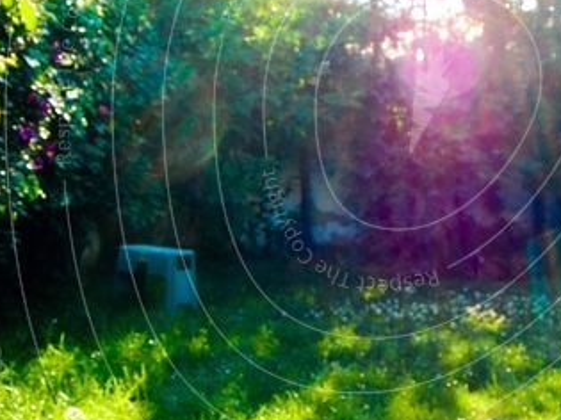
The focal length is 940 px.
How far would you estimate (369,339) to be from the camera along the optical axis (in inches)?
90.5

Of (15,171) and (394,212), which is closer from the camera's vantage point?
(15,171)

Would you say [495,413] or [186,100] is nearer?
[495,413]

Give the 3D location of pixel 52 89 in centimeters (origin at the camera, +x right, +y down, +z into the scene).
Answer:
(-52, -28, 229)

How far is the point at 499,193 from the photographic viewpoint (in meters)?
3.66

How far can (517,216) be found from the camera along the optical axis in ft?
12.0

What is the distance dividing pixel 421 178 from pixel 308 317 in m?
1.19

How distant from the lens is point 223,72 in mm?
3051

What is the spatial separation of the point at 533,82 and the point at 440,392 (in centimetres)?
187

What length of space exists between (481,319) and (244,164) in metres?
1.03

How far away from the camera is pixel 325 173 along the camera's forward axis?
10.8 ft

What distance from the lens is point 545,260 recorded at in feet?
11.6

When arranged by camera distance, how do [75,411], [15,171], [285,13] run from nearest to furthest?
[75,411]
[15,171]
[285,13]

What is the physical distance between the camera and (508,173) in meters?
3.65

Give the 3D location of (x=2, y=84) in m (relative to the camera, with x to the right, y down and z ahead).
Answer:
(-0.60, -0.28, 2.15)

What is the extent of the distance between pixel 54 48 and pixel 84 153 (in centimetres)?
42

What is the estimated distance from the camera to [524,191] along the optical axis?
3709 mm

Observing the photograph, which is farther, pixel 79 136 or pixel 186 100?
pixel 186 100

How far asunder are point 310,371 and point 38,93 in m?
0.89

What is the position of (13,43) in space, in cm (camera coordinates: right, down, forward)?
(-56, -36, 211)

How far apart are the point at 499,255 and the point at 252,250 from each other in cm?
102

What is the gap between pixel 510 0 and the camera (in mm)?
3325

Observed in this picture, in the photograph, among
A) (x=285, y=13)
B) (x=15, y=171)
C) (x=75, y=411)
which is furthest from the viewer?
(x=285, y=13)
